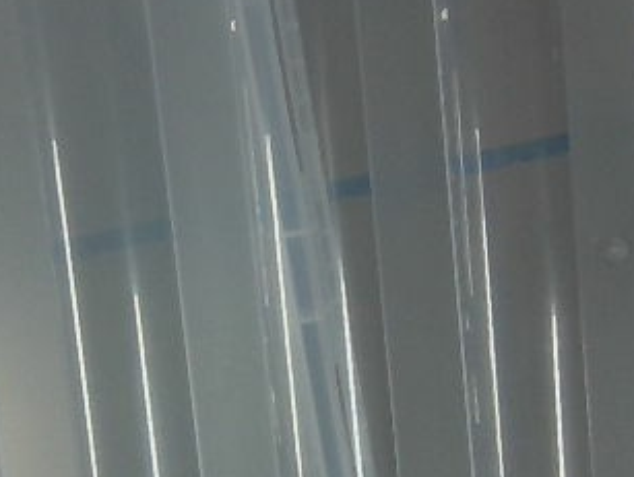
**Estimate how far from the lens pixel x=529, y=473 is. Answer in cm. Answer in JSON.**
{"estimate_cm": 48.8}

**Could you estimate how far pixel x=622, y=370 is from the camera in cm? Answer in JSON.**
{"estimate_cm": 41.3}

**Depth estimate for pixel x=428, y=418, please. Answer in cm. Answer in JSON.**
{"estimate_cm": 47.8}

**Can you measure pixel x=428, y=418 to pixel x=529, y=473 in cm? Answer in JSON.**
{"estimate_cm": 6.2}

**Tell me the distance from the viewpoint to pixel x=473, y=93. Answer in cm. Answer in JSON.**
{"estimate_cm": 47.2}

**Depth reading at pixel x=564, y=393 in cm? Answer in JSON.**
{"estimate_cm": 48.8}

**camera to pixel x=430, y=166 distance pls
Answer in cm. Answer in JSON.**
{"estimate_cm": 47.3}

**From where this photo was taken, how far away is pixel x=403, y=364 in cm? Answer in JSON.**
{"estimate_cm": 47.6}

